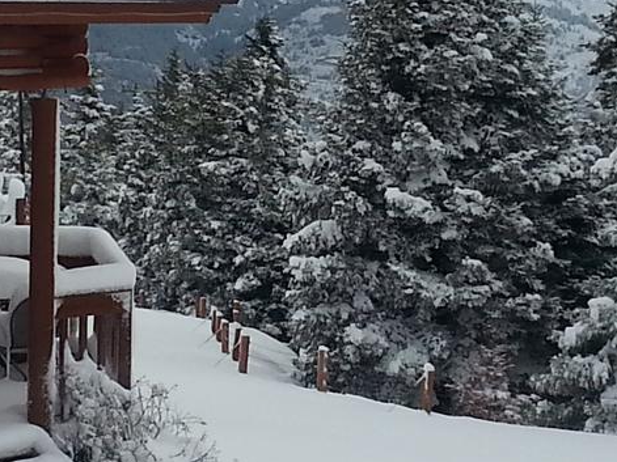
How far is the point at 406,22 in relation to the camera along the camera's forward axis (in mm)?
28677

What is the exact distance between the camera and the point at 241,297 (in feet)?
129

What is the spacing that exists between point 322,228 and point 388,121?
8.43 ft

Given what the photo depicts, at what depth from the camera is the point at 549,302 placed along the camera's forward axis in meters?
29.9

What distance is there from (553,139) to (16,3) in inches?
937

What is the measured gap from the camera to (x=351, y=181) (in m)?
28.6

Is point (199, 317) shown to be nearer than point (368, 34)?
No

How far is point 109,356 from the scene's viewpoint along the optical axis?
34.4 feet

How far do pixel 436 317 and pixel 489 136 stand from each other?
3.90 meters

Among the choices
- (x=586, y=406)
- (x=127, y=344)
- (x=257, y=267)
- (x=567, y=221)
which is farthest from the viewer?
(x=257, y=267)

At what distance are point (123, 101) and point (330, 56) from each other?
31.7 meters

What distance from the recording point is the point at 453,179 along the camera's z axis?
2897cm

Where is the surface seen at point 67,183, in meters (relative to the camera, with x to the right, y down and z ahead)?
(-9.15, -1.79, 53.19)

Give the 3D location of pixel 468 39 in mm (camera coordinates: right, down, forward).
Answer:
(3278, -3918, 28654)

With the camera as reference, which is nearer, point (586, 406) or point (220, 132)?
point (586, 406)

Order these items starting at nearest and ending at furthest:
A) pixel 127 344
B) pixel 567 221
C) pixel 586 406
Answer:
pixel 127 344 < pixel 586 406 < pixel 567 221

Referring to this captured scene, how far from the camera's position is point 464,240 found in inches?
1136

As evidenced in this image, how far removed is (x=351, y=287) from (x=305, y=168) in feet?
9.22

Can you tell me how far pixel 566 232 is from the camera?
3066 centimetres

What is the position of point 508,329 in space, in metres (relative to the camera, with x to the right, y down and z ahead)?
(4.14, 2.02, 29.26)

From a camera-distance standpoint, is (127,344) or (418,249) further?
(418,249)

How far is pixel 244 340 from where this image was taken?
83.0 ft

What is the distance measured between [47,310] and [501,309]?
20222 millimetres
